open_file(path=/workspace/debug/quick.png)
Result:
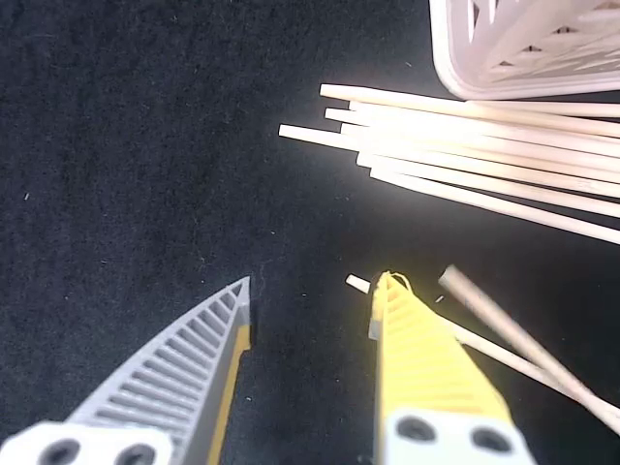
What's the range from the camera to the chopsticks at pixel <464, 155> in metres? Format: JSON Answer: {"estimate_m": 0.186}
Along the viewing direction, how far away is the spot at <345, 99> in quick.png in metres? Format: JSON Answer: {"estimate_m": 0.183}
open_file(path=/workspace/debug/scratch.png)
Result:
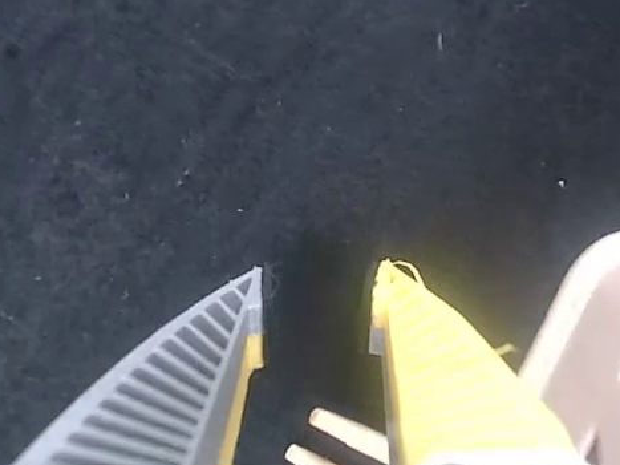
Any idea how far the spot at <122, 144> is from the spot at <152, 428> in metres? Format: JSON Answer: {"estimate_m": 0.060}
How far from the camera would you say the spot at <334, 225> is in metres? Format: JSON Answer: {"estimate_m": 0.133}
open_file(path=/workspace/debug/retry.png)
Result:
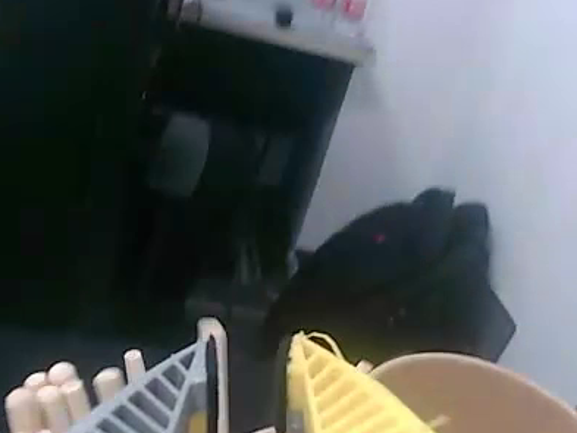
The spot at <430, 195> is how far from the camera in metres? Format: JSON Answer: {"estimate_m": 1.180}
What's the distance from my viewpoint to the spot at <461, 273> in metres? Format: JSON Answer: {"estimate_m": 1.100}
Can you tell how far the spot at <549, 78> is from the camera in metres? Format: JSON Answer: {"estimate_m": 1.019}
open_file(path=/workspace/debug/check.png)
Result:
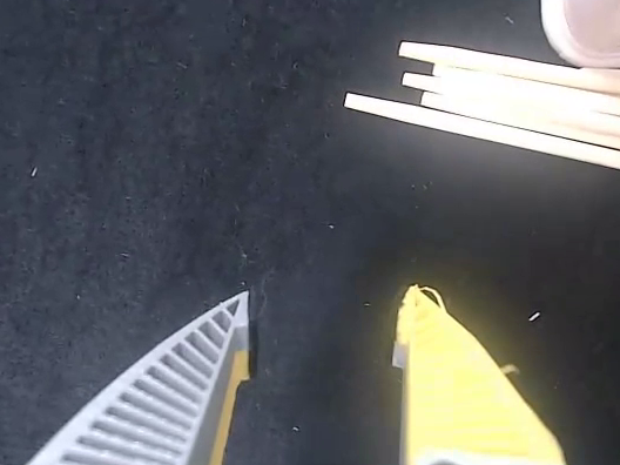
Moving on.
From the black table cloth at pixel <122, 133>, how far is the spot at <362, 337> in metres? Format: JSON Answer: {"estimate_m": 0.106}
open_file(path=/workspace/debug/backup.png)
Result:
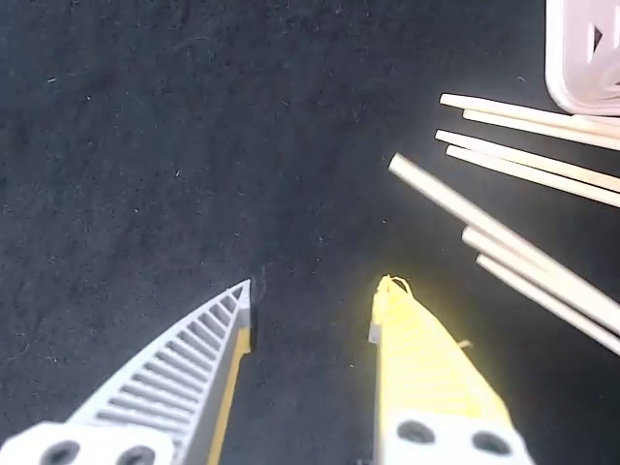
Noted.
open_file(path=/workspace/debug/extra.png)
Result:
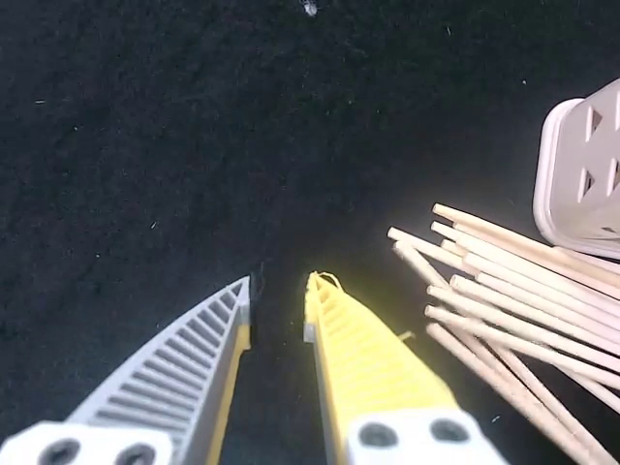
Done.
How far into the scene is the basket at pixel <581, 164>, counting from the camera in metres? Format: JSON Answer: {"estimate_m": 0.189}
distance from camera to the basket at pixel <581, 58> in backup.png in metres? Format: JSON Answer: {"estimate_m": 0.190}
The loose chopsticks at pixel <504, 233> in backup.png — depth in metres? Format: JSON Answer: {"estimate_m": 0.204}
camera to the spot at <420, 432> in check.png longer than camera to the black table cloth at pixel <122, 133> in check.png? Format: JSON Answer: {"estimate": false}
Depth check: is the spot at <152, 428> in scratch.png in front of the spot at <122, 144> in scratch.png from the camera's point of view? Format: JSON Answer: {"estimate": true}
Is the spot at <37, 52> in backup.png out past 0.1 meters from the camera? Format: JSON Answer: {"estimate": true}
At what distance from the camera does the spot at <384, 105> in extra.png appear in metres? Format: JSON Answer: {"estimate_m": 0.208}
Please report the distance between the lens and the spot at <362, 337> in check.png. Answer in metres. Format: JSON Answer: {"estimate_m": 0.184}
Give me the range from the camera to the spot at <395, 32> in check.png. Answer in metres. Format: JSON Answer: {"estimate_m": 0.176}
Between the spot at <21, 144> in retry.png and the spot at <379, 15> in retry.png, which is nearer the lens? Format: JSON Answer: {"estimate": "spot at <21, 144> in retry.png"}
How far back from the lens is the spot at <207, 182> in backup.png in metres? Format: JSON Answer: {"estimate_m": 0.210}
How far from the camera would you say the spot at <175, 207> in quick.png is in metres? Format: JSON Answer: {"estimate_m": 0.183}
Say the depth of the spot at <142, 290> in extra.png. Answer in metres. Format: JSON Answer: {"estimate_m": 0.194}
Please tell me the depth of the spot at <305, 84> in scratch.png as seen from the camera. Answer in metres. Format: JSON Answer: {"estimate_m": 0.123}
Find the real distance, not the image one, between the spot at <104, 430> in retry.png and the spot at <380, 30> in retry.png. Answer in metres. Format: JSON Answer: {"estimate_m": 1.211}
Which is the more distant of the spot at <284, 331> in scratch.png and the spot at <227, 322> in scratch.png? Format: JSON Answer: {"estimate": "spot at <284, 331> in scratch.png"}
